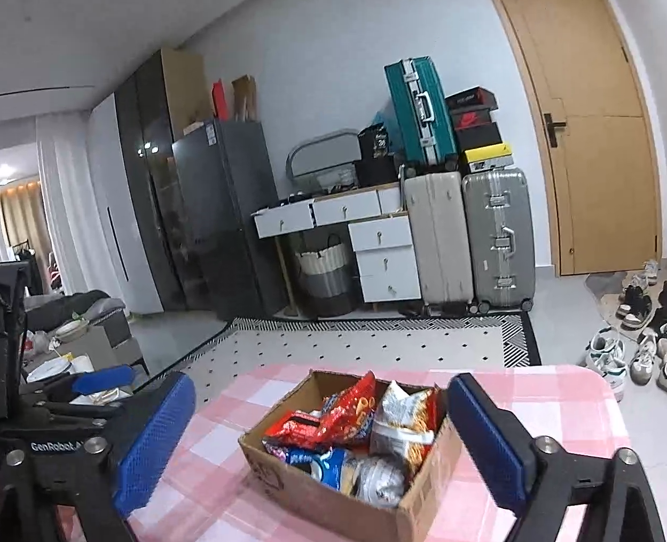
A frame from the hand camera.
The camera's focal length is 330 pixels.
Could you figure out which of pixel column 360, row 420 and pixel column 268, row 214 is farther away? Use a full sentence. -> Seen from the camera, of pixel column 360, row 420 and pixel column 268, row 214 the further one is pixel column 268, row 214.
what depth is pixel column 316, row 354 at
Use a full sentence. -> Seen from the camera, pixel column 316, row 354 lies at a depth of 163 centimetres.
what depth is pixel column 527, row 389 at
Use a full sentence. -> Pixel column 527, row 389 appears at a camera distance of 40 centimetres.
What's the z-distance of pixel column 527, row 120 from the camera? Tell me briefly. -> Pixel column 527, row 120 sits 168 centimetres from the camera.
